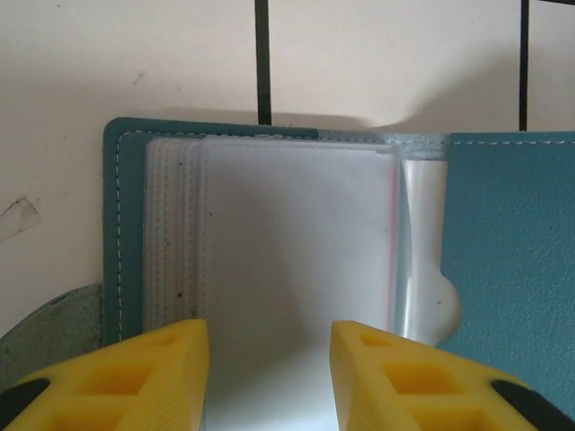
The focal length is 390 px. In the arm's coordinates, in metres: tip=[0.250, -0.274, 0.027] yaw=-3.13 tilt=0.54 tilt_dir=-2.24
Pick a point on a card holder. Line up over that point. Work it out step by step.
Card holder: pixel (503, 253)
Spot straight below the gripper: (260, 329)
Gap right in the image ≈ 0.062 m
Gap up in the image ≈ 0.018 m
Image right, in the arm's axes = (cos(yaw), sin(yaw)) = (cos(-3.13), sin(-3.13)) = (-1.000, -0.012)
Image up, in the arm's axes = (-sin(yaw), cos(yaw)) = (0.012, -1.000)
Move = gap right · image right + gap up · image up = 0.062 · (-1.000, -0.012) + 0.018 · (0.012, -1.000) = (-0.062, -0.019) m
Target = tip + move = (0.250, -0.274) + (-0.062, -0.019) = (0.188, -0.293) m
Distance to move = √((-0.062)² + (-0.019)²) = 0.065 m
Lined up before the move (within 0.02 m)? 0.065 ≥ 0.02, so no
